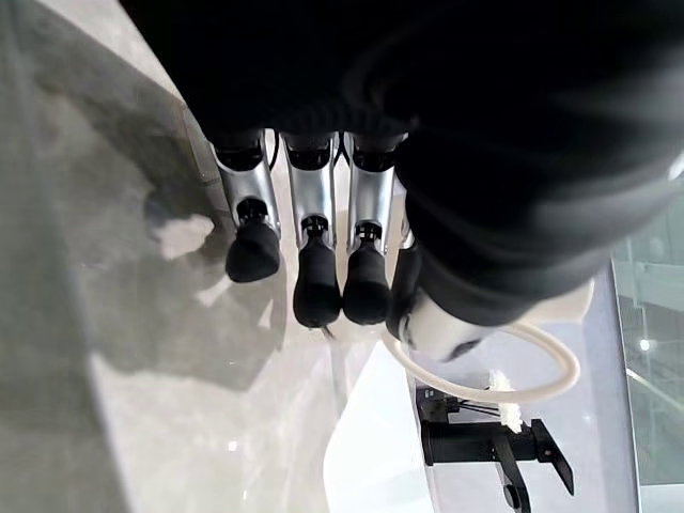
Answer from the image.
what is distance between point (91, 431) and point (368, 177)
A) 10.7 cm
B) 5.3 cm
=> A) 10.7 cm
Measured from the camera, is point (368, 177) farther than point (91, 431)?
A) No
B) Yes
=> B) Yes
depth from camera for point (72, 389)
A) 4.9 cm
B) 8.1 cm
C) 13.4 cm
D) 22.0 cm
=> B) 8.1 cm
checking depth order, point (378, 229) or point (27, 456) nearer the camera?
A) point (378, 229)
B) point (27, 456)
=> B) point (27, 456)
Straight-line distance, point (27, 456) to point (107, 465)?
=> 1.7 cm.
Estimate depth: point (107, 465).
A) 8.3 cm
B) 5.2 cm
=> A) 8.3 cm
